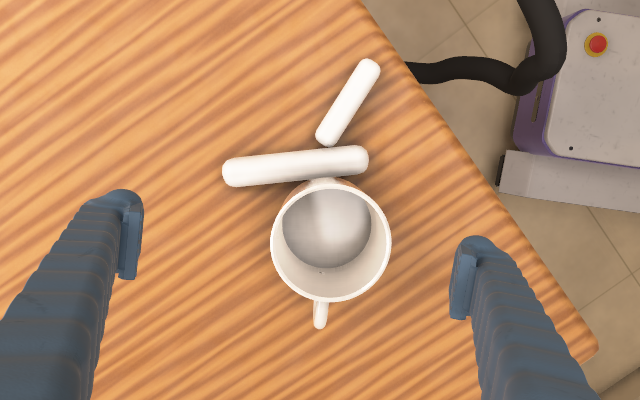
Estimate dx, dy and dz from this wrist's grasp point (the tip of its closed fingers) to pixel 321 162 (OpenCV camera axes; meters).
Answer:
(0.014, -0.066, 0.141)

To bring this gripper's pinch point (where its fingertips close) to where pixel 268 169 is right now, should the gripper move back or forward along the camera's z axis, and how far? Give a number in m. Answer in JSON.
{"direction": "forward", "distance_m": 0.141}

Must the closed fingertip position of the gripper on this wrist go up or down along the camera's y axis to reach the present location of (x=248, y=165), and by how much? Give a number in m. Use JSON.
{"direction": "up", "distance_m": 0.063}

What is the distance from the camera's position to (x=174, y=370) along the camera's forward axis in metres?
0.495

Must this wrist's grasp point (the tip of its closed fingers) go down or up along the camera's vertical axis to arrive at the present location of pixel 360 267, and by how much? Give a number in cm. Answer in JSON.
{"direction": "down", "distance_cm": 3.2}

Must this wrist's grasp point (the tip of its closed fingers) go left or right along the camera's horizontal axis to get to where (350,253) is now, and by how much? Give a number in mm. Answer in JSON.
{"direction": "right", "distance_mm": 43}

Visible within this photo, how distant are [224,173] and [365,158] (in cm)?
13.2

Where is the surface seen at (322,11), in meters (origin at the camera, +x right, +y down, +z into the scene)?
(0.002, -0.177, 0.447)

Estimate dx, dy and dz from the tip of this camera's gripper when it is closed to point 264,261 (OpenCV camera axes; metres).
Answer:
(-0.043, 0.031, 0.180)

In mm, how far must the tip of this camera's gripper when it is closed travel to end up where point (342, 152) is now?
164

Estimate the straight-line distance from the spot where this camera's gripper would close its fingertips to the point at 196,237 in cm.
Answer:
20.6

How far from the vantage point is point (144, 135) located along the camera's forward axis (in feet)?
1.508

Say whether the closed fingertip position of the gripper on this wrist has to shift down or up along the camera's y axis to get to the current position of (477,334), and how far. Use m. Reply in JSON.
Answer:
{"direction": "down", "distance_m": 0.029}

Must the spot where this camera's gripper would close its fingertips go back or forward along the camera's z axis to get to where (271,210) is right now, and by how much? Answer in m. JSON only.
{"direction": "forward", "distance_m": 0.172}

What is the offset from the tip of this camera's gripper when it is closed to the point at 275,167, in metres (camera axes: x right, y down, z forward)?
(-0.029, -0.061, 0.141)

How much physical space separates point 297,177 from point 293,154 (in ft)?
0.071

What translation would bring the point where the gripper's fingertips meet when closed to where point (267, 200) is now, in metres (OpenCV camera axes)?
(-0.039, -0.031, 0.171)

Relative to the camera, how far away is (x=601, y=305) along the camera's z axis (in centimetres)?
129.1

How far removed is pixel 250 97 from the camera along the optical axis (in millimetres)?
457

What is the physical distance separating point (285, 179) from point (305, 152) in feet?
0.103
